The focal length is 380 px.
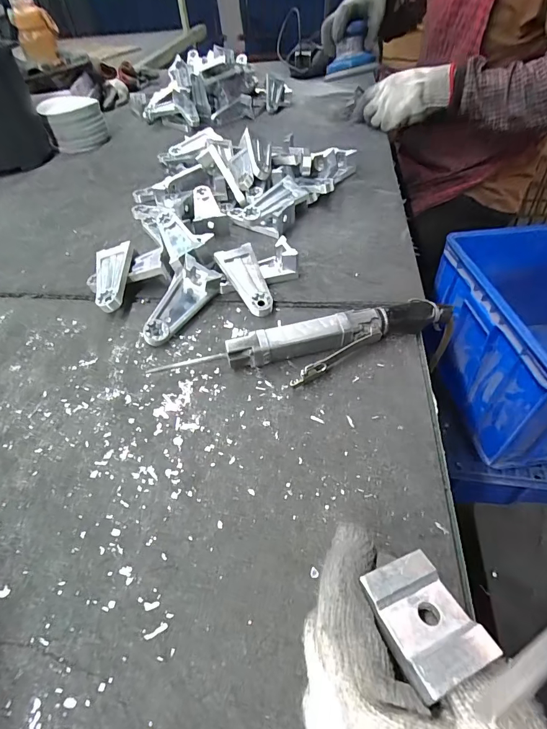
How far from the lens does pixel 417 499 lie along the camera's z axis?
0.27 metres

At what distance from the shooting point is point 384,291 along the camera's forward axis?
0.40 meters

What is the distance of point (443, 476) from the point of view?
10.99 inches

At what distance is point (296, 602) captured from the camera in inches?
9.10

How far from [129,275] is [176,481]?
25.0 centimetres

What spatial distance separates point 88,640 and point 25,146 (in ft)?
2.77

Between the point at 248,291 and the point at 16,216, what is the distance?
44.3 cm

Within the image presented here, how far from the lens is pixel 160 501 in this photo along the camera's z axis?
0.28 metres

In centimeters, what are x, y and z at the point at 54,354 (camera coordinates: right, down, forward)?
(-22.1, -1.0, 38.2)

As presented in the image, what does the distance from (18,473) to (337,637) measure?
10.67 inches

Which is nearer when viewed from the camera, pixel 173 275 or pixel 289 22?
pixel 173 275

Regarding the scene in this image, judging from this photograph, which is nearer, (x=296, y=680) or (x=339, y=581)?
(x=339, y=581)

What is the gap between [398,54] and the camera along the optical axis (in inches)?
39.96

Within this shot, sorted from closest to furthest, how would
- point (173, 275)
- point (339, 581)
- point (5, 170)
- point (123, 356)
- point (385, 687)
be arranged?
1. point (385, 687)
2. point (339, 581)
3. point (123, 356)
4. point (173, 275)
5. point (5, 170)

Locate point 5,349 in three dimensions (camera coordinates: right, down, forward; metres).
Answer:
(-0.275, -0.016, 0.389)

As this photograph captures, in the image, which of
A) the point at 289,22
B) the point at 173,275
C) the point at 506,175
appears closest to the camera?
the point at 173,275

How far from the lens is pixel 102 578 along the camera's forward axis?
24.6cm

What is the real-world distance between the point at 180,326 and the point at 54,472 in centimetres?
17.1

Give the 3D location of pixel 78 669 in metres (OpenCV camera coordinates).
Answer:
(-0.111, 0.174, 0.215)

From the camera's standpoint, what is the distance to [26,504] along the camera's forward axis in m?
0.28

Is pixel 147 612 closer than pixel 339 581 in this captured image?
No

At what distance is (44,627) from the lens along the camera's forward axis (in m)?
0.23

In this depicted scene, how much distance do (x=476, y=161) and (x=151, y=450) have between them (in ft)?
2.89
